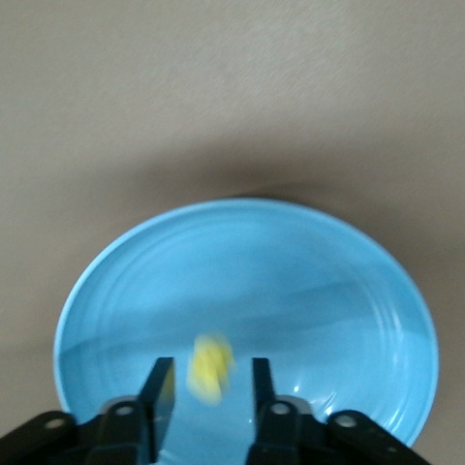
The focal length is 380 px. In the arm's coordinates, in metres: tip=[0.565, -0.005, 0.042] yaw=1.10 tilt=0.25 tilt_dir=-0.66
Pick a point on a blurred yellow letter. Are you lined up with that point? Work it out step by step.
Blurred yellow letter: at (211, 368)
Going straight down, the gripper lands at: (220, 324)
Gap right in the image ~ -0.004 m
Gap up in the image ~ -0.025 m
Image right, in the arm's axes = (cos(yaw), sin(yaw)) = (cos(1.10), sin(1.10)) = (0.454, 0.891)
Image up, in the arm's axes = (-sin(yaw), cos(yaw)) = (-0.891, 0.454)
Move = gap right * image right + gap up * image up = -0.004 * (0.454, 0.891) + (-0.025) * (-0.891, 0.454) = (0.020, -0.015) m
New position = tip + move = (0.565, -0.005) + (0.020, -0.015) = (0.585, -0.020) m
Distance to move = sqrt(0.020**2 + (-0.015)**2) = 0.025 m
Lined up (within 0.02 m)? 0.025 >= 0.02, so no
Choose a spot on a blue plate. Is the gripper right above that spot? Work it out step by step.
Blue plate: at (310, 281)
Going straight down, the gripper lands at: (220, 324)
Gap right in the image ~ 0.049 m
Gap up in the image ~ 0.026 m
Image right, in the arm's axes = (cos(yaw), sin(yaw)) = (cos(1.10), sin(1.10)) = (0.454, 0.891)
Image up, in the arm's axes = (-sin(yaw), cos(yaw)) = (-0.891, 0.454)
Move = gap right * image right + gap up * image up = 0.049 * (0.454, 0.891) + 0.026 * (-0.891, 0.454) = (-0.001, 0.055) m
New position = tip + move = (0.565, -0.005) + (-0.001, 0.055) = (0.564, 0.050) m
Distance to move = sqrt((-0.001)**2 + 0.055**2) = 0.055 m
Lined up (within 0.02 m)? 0.055 >= 0.02, so no
